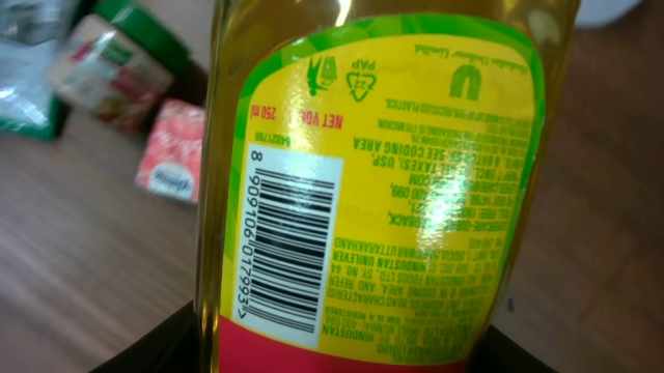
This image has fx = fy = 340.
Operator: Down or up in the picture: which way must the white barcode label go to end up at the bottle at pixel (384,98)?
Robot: up
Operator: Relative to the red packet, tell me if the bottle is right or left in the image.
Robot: right
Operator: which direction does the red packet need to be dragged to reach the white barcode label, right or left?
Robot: right
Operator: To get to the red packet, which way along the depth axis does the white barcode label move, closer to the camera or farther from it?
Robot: farther
